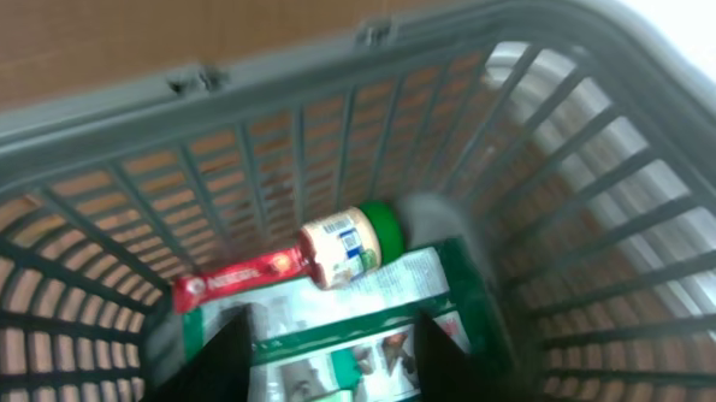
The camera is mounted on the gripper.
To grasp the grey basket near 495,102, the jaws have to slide right.
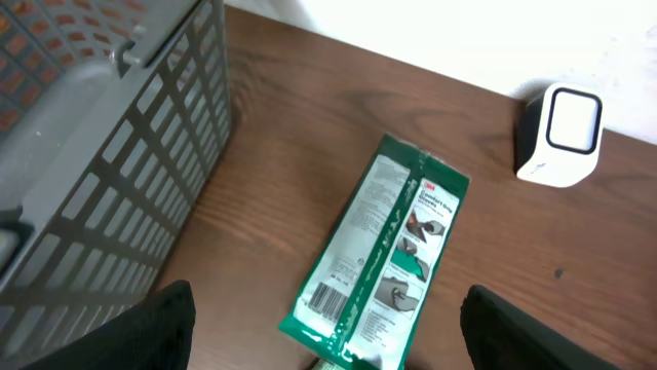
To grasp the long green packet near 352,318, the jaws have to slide right.
